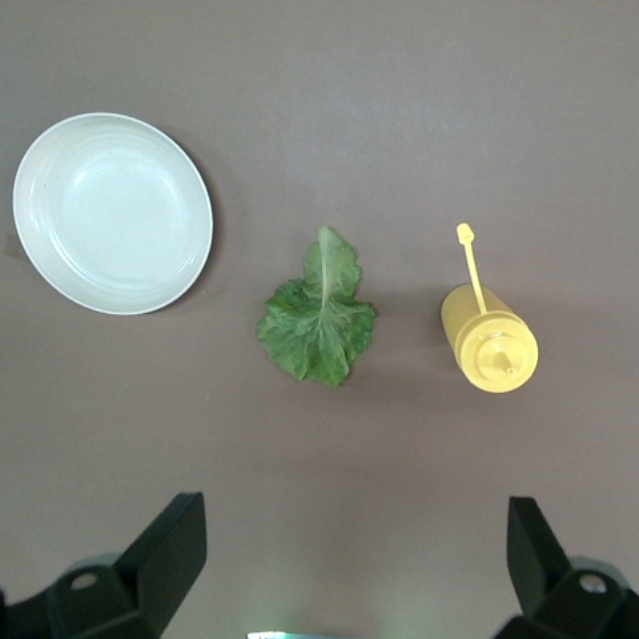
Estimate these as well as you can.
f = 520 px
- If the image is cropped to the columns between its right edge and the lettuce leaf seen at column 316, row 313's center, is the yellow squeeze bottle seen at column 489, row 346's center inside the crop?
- Yes
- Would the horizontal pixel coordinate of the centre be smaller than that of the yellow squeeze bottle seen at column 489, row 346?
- Yes
